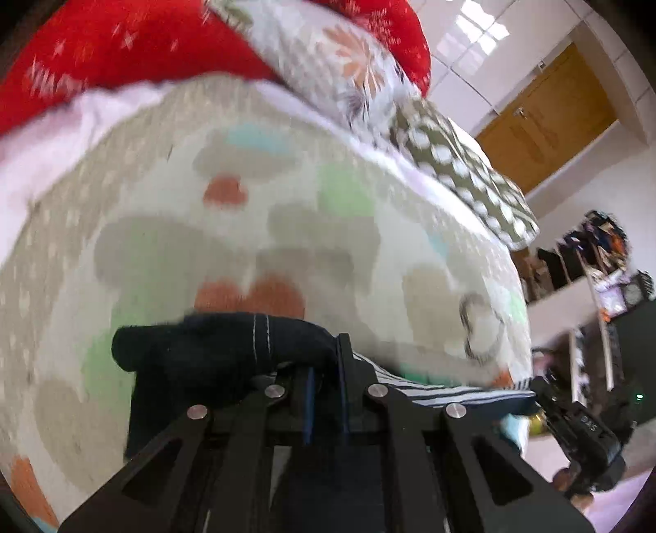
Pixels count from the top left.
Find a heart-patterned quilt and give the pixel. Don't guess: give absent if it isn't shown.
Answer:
(287,213)
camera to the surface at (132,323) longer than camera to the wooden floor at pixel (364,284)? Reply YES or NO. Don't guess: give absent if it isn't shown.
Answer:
absent
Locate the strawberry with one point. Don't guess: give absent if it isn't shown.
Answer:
absent
